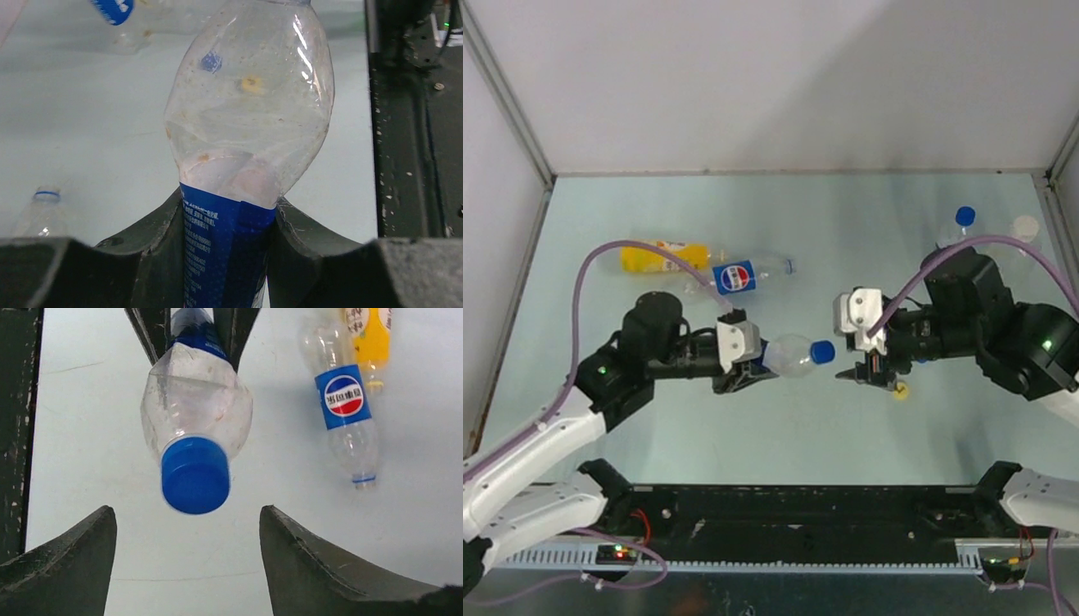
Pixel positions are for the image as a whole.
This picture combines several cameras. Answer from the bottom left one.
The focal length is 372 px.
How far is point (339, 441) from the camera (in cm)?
50.2
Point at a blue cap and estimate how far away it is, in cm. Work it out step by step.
Location: (194, 474)
Edges: (193, 437), (197, 514)
Size in pixels = √((197 - 193)² + (514 - 437)²) = 77 px
Real size ≈ 3.3 cm
Depth = focal length · real size / size in pixels = 372 · 3.3 / 77 = 15.9 cm
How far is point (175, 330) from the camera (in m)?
0.228
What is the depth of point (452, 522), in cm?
56.5
